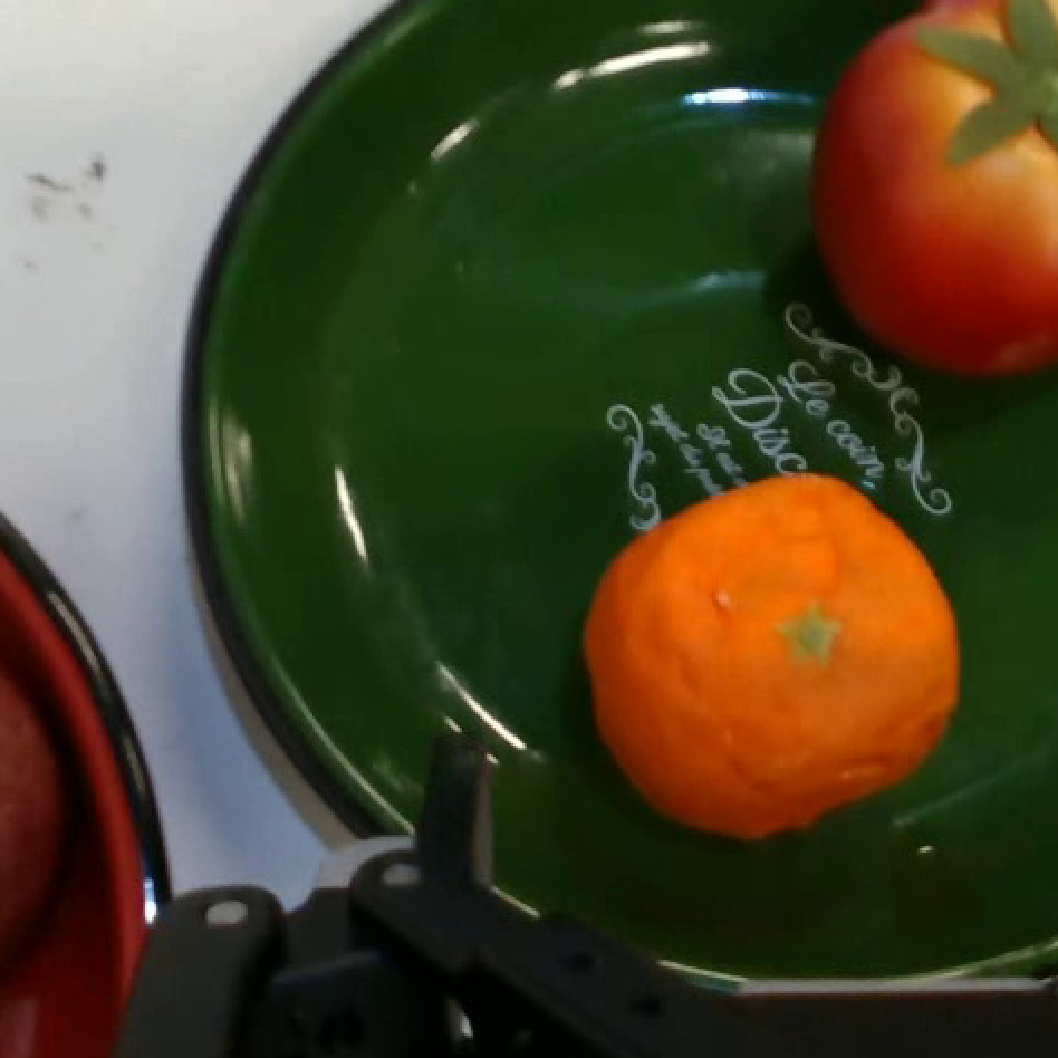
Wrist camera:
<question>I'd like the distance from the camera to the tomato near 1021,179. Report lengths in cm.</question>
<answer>about 23.0 cm</answer>
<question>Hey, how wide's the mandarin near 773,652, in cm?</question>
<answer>about 6.2 cm</answer>
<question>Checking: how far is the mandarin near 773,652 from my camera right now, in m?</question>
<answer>about 0.211 m</answer>
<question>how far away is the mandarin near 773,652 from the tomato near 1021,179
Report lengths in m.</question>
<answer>about 0.092 m</answer>
